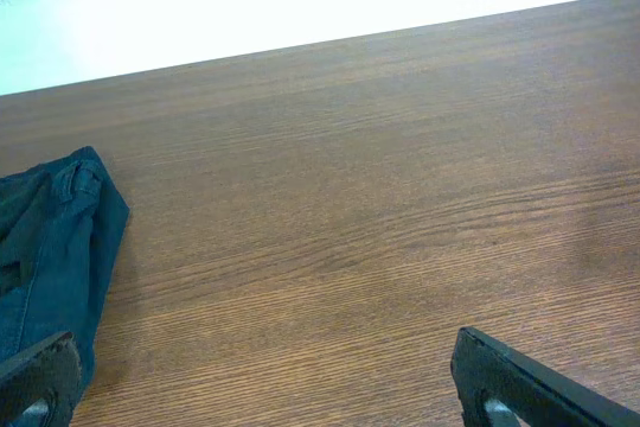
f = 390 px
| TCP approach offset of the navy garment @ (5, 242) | 147 mm |
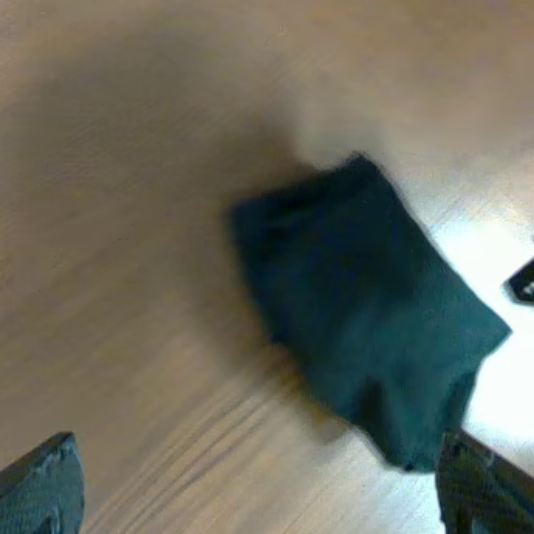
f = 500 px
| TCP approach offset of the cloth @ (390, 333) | 219 mm |
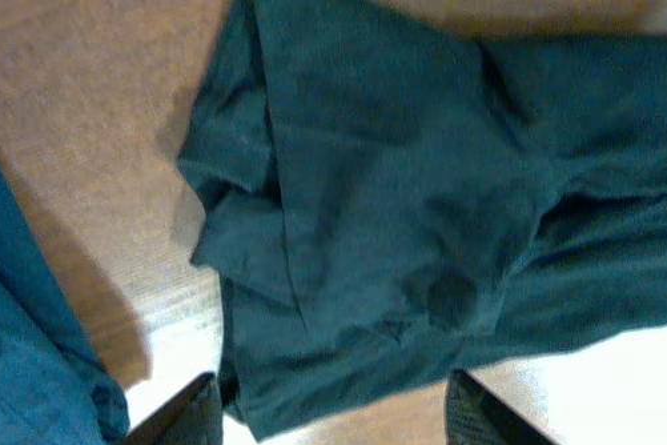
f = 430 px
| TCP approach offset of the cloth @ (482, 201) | 133 mm |
